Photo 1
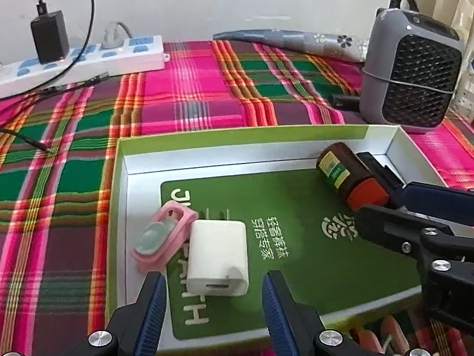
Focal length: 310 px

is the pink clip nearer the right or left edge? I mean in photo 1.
left
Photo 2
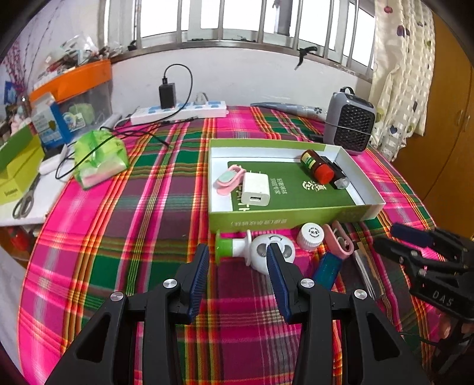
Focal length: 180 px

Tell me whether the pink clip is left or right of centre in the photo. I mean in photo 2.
right
